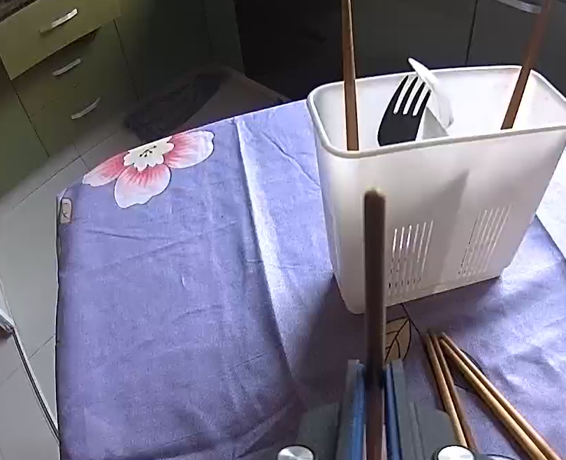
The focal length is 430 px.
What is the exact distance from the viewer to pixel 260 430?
10.48 inches

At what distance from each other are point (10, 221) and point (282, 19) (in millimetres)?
1375

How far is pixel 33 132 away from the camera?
155.8cm

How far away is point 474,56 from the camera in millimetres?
880

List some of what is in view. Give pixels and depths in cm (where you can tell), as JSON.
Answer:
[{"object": "white utensil caddy", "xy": [446, 202], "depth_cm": 22.4}, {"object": "black fork", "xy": [403, 111], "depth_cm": 24.0}, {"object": "brown chopstick", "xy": [374, 300]}, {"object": "purple floral cloth", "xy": [165, 300], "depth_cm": 34.8}]

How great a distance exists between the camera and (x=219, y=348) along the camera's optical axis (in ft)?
1.03

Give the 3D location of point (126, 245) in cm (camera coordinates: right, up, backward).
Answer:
(-15.3, -1.2, -39.7)

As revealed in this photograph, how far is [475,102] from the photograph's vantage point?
24.2 centimetres

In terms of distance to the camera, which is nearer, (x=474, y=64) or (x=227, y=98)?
(x=474, y=64)

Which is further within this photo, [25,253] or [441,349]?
[25,253]

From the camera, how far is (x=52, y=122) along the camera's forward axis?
1.60 metres

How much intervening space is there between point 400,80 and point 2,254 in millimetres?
1786

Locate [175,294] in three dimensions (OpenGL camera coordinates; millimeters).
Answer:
(-92, -52, -350)

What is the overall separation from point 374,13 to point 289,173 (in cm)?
86.1

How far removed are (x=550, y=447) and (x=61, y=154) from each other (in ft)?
6.47

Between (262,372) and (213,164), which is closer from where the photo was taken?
(262,372)

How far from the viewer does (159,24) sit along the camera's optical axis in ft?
5.46

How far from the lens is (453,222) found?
241 mm
